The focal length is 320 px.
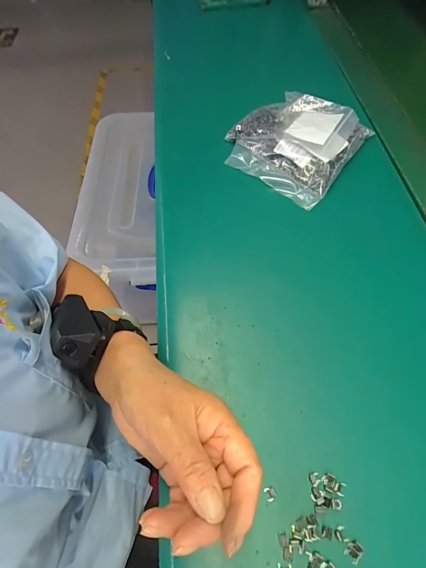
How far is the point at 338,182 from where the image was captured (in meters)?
0.395

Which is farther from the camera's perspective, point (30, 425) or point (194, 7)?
point (194, 7)

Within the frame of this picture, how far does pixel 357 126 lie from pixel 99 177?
2.573ft

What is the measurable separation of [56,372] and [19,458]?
0.214 feet

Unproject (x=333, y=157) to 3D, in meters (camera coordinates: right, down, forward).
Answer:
(0.144, -0.152, 0.387)

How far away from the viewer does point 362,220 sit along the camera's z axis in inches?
15.07

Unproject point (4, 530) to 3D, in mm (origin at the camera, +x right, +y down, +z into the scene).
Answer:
(-130, 154, 201)

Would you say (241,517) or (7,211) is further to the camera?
(7,211)

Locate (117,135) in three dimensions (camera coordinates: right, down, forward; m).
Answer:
(-0.298, -0.464, 1.005)

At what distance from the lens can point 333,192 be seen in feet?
1.281

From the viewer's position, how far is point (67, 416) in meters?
0.265

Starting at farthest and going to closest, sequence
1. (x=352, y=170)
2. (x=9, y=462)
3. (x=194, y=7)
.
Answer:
(x=194, y=7) → (x=352, y=170) → (x=9, y=462)

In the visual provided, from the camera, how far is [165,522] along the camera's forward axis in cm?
18.8

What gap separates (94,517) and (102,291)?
0.793 feet

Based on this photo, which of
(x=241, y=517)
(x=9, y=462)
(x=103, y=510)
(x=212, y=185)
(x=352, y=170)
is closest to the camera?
(x=241, y=517)

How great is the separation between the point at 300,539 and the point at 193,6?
0.876 metres

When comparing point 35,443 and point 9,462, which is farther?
point 35,443

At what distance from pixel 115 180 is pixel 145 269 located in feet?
1.192

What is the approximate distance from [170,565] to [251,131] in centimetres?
44.0

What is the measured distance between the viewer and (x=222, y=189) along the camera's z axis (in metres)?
0.458

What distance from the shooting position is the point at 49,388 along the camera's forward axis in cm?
25.2

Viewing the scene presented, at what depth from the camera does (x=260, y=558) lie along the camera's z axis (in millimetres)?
219

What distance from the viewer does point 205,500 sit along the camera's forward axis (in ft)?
0.605
